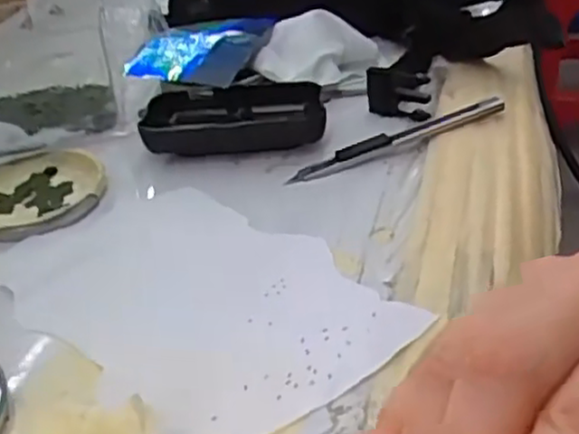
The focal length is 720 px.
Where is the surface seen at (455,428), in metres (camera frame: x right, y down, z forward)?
(0.035, 0.044, 0.151)

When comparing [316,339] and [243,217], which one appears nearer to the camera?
[316,339]

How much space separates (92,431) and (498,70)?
384mm

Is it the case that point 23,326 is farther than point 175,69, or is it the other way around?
point 175,69

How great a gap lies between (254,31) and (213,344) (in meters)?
0.308

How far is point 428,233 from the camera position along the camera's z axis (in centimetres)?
34.0

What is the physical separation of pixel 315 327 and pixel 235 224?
0.090 metres

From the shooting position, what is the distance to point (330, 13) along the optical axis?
0.503 metres

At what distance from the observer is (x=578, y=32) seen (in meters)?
2.103

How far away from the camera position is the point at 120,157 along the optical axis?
1.447 feet

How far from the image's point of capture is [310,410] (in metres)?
0.267

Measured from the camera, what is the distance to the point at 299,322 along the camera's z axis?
305 millimetres

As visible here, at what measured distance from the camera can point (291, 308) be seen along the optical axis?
31.1cm

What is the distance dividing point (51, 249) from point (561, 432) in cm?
29.0

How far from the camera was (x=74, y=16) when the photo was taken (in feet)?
2.462

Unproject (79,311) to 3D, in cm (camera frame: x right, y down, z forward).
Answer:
(-9.6, 4.3, 32.6)

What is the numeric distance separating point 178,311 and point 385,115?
0.666ft

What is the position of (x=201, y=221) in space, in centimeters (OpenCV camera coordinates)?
(-4.7, 0.3, 37.8)

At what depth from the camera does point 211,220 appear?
37.7 centimetres

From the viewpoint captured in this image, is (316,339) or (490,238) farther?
(490,238)

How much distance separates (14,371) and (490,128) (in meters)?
0.285

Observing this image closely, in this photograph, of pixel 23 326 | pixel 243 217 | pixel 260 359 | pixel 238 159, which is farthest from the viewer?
pixel 238 159

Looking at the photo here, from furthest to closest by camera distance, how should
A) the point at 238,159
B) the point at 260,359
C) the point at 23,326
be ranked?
the point at 238,159
the point at 23,326
the point at 260,359
